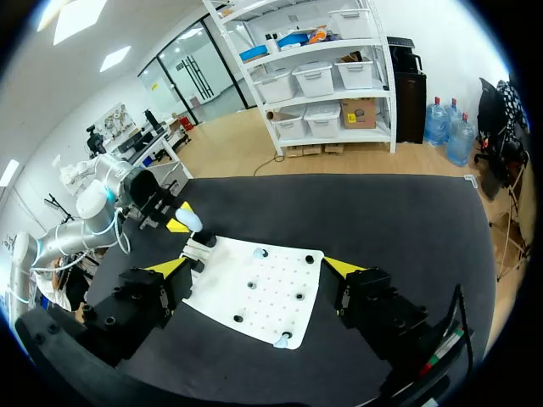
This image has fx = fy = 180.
**In terms of depth, which comes first from the camera: point column 403, row 264 or point column 289, row 232?**
Should be point column 403, row 264.

**Which of point column 333, row 154 and point column 112, row 160 is the camera farther from?**
I'd go with point column 333, row 154.

**how far point column 112, row 160 from point column 367, row 197**
They're about 0.607 metres apart.

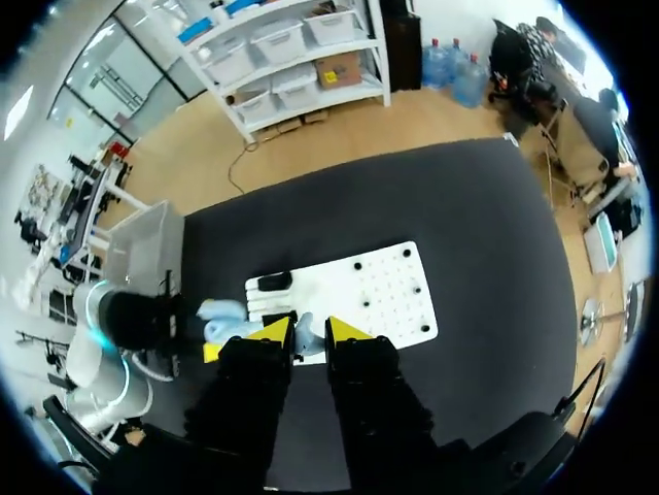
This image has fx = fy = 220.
**In terms of depth, which comes first from the camera: point column 150, row 203 or point column 404, row 142?**
Should be point column 404, row 142.

**Which of point column 374, row 149 and point column 309, row 367 is the camera farther from?**
I'd go with point column 374, row 149.

**how far point column 150, row 203 from point column 309, row 367**
They're about 2.449 metres apart.

